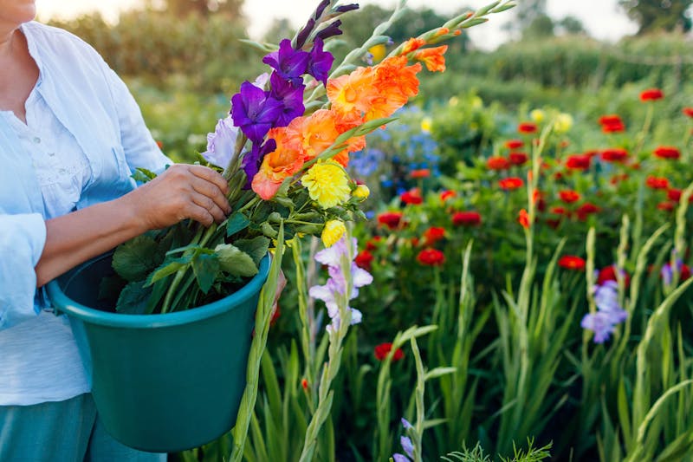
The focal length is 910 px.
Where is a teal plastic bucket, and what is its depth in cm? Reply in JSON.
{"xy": [161, 361], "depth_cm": 111.4}
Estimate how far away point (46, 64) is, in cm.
135.5
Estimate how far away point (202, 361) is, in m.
1.14
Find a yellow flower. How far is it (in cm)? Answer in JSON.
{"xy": [327, 184], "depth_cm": 109.9}
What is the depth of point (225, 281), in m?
1.19
